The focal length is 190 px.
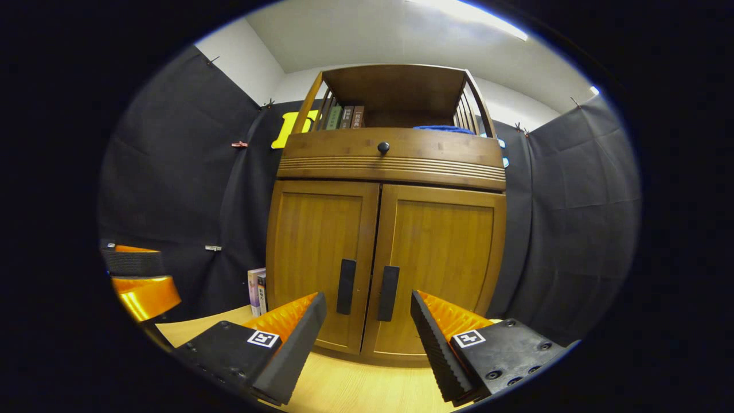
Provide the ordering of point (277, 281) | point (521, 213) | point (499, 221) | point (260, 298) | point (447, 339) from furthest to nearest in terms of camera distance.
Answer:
point (521, 213) > point (260, 298) > point (277, 281) > point (499, 221) > point (447, 339)

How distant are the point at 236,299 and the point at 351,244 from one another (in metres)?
1.00

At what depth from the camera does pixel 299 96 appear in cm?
119.6

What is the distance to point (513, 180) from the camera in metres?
0.85

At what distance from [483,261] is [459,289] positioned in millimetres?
84

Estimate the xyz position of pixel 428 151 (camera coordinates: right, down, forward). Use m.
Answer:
(0.134, -0.151, 0.373)

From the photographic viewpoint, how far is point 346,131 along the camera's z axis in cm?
42.3

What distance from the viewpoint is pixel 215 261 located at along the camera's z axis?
71.4 centimetres

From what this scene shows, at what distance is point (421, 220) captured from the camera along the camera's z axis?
1.170 ft

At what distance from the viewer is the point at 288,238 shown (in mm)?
406

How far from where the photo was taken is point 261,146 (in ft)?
3.05

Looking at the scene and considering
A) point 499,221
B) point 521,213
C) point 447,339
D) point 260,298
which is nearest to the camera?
point 447,339

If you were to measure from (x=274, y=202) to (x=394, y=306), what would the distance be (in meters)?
0.40

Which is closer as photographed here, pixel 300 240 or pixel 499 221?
pixel 499 221

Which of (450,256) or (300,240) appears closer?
(450,256)

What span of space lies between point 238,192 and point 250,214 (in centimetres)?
16.9

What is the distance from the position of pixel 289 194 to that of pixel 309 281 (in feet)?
0.80

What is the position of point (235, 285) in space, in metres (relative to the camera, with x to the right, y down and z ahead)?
(-0.783, 0.504, 0.799)

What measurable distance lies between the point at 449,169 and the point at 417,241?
0.19 m

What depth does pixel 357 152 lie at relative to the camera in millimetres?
404

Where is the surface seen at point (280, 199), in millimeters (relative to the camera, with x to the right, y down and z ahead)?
(-215, -33, 417)

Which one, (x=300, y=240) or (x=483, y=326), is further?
(x=300, y=240)

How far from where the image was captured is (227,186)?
824 mm
